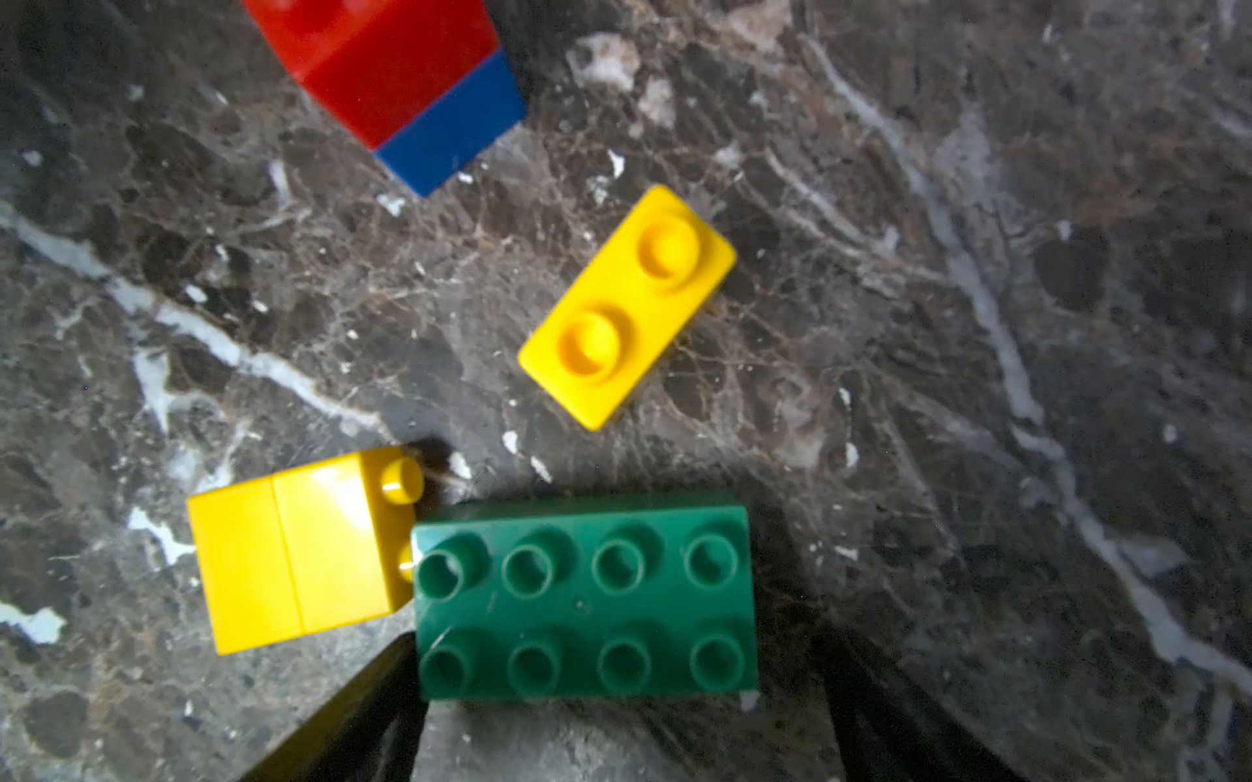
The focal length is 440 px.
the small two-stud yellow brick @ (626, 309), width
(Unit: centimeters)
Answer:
1.6 cm
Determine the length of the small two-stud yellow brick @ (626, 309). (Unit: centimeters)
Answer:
3.1 cm
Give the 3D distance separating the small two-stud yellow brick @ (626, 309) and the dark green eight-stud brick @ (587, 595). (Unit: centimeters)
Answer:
5.0 cm
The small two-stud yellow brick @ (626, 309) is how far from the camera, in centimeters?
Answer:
6.3 cm
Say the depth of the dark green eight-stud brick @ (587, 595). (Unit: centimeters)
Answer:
8.1 cm
